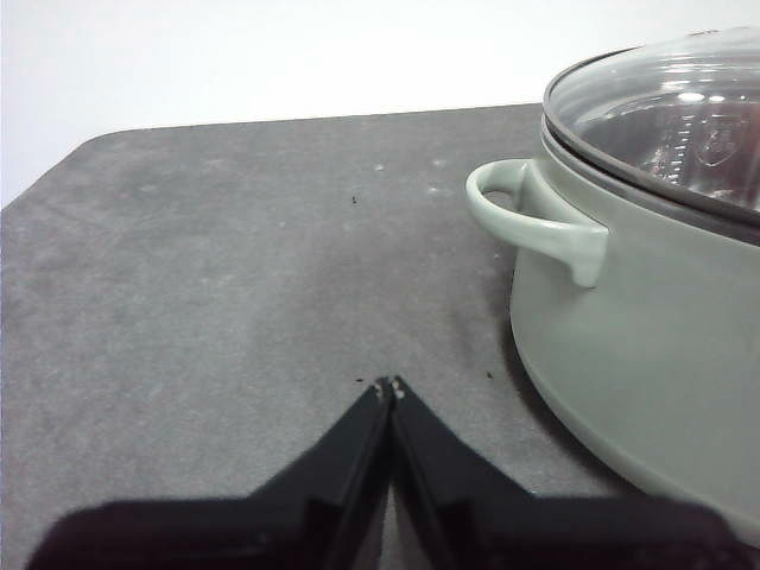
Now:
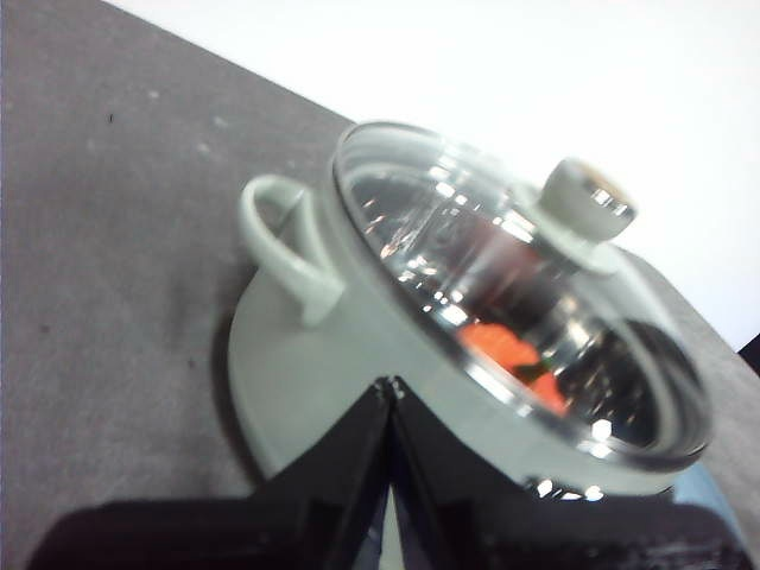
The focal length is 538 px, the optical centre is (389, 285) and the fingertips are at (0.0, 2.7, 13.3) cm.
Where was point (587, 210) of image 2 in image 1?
out of view
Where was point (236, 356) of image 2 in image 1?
[527, 353]
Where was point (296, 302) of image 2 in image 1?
[561, 264]
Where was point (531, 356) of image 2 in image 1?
out of view
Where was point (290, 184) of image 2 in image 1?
[511, 162]
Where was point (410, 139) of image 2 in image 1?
[624, 63]
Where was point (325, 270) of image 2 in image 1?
[581, 222]
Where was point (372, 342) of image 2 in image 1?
[671, 274]
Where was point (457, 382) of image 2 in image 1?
out of view
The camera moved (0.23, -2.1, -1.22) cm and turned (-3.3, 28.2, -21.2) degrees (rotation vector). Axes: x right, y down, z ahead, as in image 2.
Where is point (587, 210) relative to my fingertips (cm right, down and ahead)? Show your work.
Match in image 1: out of view, so can't triangulate
Depth ≈ 25.2 cm
Right of the camera = (x - centre x) × depth / focal length = (587 - 389) × 25.2 / 538 = 9.3 cm
Down from the camera = (y - centre y) × depth / focal length = (210 - 285) × 25.2 / 538 = -3.5 cm
Offset = (right, down, depth) - fingertips = (9.3, -3.5, 25.2) - (0.0, 2.7, 13.3) = (9.3, -6.2, 11.9) cm
Between the fingers? no
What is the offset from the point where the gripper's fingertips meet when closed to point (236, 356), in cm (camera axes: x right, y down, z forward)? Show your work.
Match in image 1: (527, 353)
Lens distortion: small
With the camera's turn undone = (527, 353) rotated by (3.3, -28.2, 21.2) degrees = (234, 318)
Parallax in y = 318 - 356 = -38 px
Pixels from centre = 318 - 285 = 33 px
Depth = (focal length × move down - pixels from centre × move ahead) / parallax = (538 × (-2.1) - 33 × (-1.22)) / (-38) = (-1129.8 - (-40.26)) / (-38) = -1089.54 / (-38) = 28.7 cm
Right of the camera = (x - centre x) × depth / focal length = (236 - 389) × 28.7 / 538 = -8.2 cm
Down from the camera = (y - centre y) × depth / focal length = (356 - 285) × 28.7 / 538 = 3.8 cm
Offset = (right, down, depth) - fingertips = (-8.2, 3.8, 28.7) - (0.0, 2.7, 13.3) = (-8.2, 1.1, 15.4) cm
Between the fingers? no
